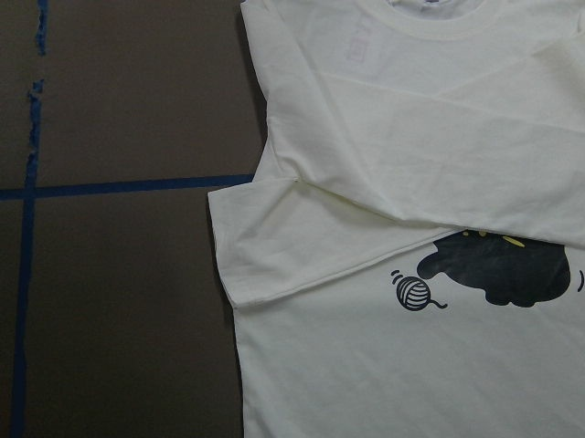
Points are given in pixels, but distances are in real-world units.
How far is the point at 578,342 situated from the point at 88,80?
522 millimetres

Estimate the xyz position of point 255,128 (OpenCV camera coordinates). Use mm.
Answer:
(-37, -92, 417)

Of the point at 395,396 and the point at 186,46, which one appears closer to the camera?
the point at 395,396

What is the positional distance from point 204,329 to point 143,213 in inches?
4.64

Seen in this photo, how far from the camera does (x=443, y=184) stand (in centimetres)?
41.5

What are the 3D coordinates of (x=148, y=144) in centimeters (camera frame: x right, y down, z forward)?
(-13.6, -7.2, 39.9)

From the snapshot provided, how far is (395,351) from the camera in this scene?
36.6 cm

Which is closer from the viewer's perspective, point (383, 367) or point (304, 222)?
point (383, 367)

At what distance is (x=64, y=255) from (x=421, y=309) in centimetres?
31.4

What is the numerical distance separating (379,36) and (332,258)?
10.00 inches

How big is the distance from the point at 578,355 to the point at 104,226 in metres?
0.44

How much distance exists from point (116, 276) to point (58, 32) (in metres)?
0.26

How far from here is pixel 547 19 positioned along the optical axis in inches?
19.46

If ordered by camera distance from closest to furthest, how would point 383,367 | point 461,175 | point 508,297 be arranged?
point 383,367 < point 508,297 < point 461,175

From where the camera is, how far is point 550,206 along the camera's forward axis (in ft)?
1.38

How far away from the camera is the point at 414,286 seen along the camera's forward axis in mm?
384

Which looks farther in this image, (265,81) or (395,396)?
(265,81)

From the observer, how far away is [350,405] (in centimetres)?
35.1

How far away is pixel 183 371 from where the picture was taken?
13.70 inches

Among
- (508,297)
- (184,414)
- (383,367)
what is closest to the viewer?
(184,414)

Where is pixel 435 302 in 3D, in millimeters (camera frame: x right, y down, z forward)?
(128, 73, 381)

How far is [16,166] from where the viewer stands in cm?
38.1

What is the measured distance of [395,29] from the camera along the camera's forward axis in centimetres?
46.6
